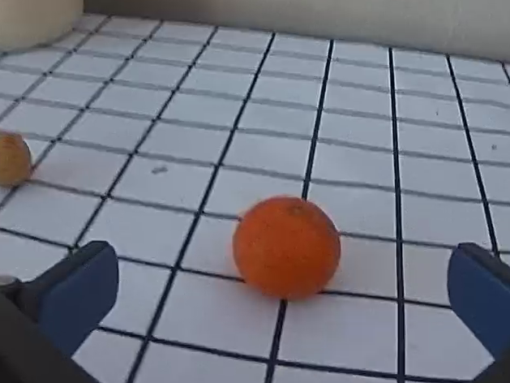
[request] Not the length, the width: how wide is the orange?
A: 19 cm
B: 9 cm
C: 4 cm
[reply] C: 4 cm
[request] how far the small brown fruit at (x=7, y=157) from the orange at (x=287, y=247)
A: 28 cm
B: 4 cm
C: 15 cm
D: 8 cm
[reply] C: 15 cm
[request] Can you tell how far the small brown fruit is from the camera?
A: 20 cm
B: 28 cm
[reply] B: 28 cm
